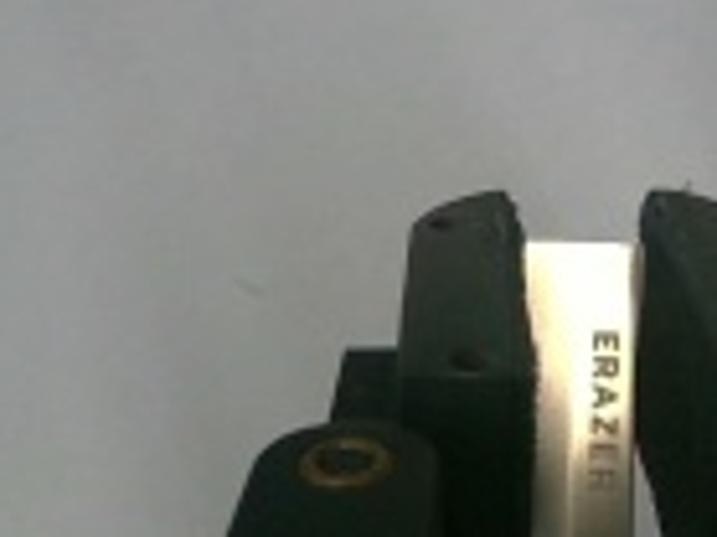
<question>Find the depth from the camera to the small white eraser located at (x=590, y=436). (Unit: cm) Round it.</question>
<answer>Its depth is about 9 cm.</answer>
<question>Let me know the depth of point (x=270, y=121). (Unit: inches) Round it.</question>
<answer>Its depth is about 8 in.</answer>
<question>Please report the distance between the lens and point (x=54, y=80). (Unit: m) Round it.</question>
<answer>0.21 m, roughly.</answer>
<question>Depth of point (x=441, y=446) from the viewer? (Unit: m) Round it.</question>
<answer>Depth: 0.08 m.</answer>
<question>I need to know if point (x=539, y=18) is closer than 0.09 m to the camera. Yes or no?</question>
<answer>No.</answer>
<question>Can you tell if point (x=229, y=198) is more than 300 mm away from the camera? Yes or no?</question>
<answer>No.</answer>
